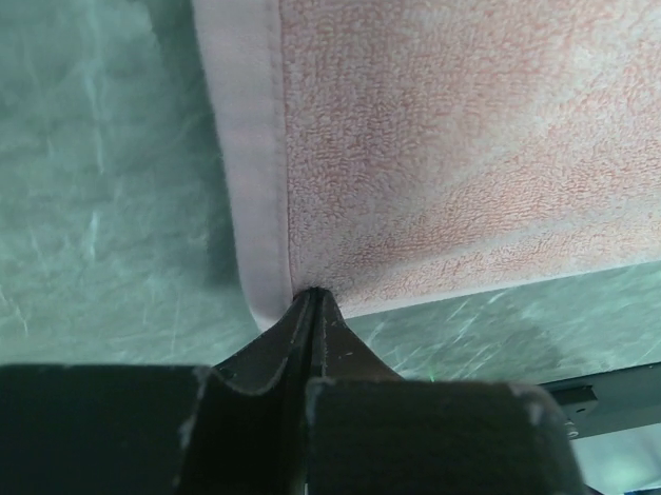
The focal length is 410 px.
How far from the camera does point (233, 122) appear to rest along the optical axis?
96 millimetres

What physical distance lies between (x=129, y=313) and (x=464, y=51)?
0.430ft

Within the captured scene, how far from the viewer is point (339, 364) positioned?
0.265 feet

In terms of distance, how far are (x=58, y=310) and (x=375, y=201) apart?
0.11 m

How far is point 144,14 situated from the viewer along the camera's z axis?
7.8 centimetres

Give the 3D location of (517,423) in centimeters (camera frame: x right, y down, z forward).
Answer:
(1.4, 1.4, 3.2)

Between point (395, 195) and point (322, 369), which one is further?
point (395, 195)

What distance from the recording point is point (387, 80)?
3.70 inches

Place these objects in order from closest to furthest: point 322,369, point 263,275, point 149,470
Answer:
point 149,470 → point 322,369 → point 263,275

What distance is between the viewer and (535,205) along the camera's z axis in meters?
0.13

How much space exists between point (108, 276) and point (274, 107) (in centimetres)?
7.8

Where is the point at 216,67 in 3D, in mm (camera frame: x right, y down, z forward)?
(-24, -38, 86)

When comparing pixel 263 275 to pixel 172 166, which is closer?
pixel 172 166

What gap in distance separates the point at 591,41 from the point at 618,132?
33 millimetres

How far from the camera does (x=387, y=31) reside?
8.6 centimetres

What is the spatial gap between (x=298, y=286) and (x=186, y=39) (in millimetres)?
81

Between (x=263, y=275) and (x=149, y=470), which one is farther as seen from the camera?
(x=263, y=275)

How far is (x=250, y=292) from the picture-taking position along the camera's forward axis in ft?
0.45

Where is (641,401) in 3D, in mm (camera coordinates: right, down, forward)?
(228, 113, 298)

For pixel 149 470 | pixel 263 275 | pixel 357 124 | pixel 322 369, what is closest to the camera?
pixel 149 470

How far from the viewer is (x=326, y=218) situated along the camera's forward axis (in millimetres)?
120

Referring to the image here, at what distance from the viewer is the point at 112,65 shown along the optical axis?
0.276 feet

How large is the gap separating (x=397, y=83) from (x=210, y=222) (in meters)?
0.06
